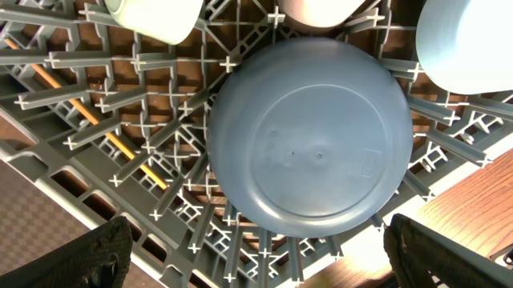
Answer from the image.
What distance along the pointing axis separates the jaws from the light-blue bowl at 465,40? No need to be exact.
about 14 cm

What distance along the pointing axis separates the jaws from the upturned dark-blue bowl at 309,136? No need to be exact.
about 12 cm

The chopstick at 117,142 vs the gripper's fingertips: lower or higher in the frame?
higher

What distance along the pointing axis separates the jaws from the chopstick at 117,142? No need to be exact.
about 22 cm

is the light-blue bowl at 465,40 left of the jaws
no

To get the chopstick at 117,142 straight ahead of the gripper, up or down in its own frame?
down

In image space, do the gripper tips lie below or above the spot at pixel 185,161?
below

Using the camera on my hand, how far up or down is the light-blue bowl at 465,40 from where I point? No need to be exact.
6 cm up

